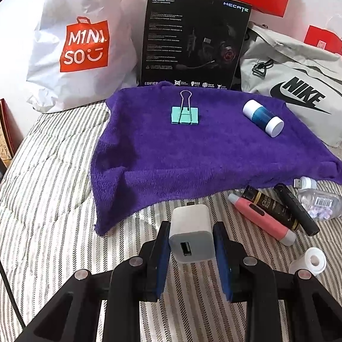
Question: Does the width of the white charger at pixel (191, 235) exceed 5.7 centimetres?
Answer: no

